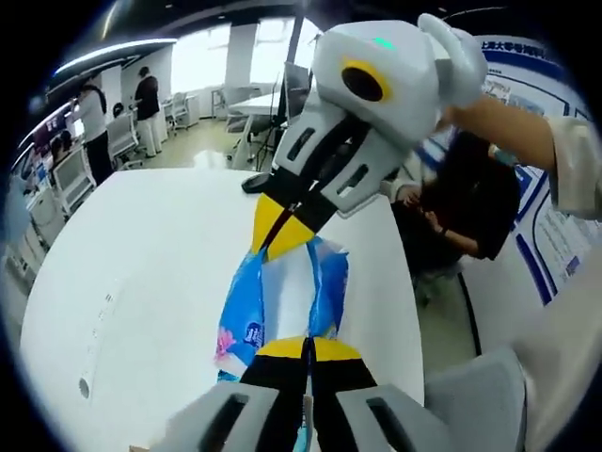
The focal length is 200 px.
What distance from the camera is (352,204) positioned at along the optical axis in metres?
0.120

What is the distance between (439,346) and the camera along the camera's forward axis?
1025 mm

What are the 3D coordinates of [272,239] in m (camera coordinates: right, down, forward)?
(-0.027, -0.004, 0.140)

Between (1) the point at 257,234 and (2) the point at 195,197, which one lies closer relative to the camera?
(1) the point at 257,234

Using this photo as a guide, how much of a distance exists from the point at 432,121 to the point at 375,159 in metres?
0.046

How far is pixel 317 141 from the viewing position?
114 mm

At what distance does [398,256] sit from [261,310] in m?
0.365

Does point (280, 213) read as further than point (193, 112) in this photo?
No

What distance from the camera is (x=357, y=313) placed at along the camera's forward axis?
1.019 ft

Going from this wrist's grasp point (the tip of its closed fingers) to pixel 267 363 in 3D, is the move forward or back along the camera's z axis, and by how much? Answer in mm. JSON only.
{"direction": "back", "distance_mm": 52}

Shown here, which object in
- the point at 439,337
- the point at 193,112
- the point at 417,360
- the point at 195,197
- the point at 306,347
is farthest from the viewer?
the point at 193,112

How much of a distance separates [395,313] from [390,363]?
93 mm

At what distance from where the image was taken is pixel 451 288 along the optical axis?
4.431 ft

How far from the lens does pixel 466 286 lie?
1300 mm

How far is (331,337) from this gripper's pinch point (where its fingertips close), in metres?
0.021

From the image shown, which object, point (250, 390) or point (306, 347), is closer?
point (250, 390)

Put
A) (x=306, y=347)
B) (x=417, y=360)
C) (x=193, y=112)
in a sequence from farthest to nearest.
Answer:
1. (x=193, y=112)
2. (x=417, y=360)
3. (x=306, y=347)

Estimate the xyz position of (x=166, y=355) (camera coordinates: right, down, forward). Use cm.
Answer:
(-21.6, 16.6, 20.6)

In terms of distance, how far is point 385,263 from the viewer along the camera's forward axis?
1.289ft

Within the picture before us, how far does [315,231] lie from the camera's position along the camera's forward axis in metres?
0.127

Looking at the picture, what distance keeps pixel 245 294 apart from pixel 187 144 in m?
3.343

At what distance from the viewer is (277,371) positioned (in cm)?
6.8

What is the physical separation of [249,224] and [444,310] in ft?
4.960

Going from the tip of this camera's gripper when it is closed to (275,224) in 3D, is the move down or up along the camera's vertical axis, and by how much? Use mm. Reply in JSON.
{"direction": "up", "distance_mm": 64}

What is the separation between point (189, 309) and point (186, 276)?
0.216 feet

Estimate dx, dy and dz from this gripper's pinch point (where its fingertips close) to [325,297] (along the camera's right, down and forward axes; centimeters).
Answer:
(1.4, -1.4, 1.3)

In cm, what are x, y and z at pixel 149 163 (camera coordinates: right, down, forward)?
(-231.6, -117.6, 195.5)
